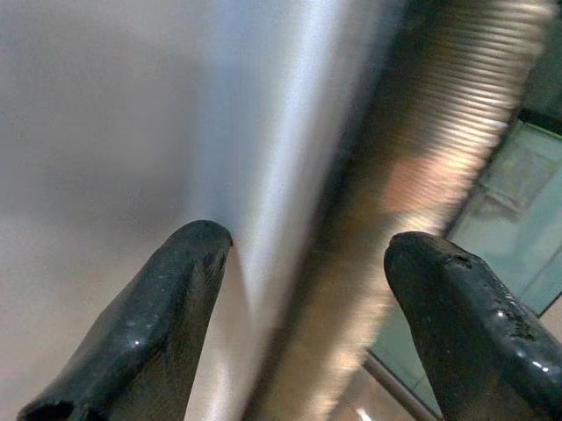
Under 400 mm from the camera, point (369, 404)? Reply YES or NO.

NO

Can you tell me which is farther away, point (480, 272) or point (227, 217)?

point (227, 217)

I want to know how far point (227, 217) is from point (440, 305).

approx. 56 mm

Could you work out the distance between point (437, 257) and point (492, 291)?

approx. 14 mm

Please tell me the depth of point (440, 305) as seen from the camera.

approx. 71 mm

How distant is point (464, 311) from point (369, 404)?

approx. 917 mm

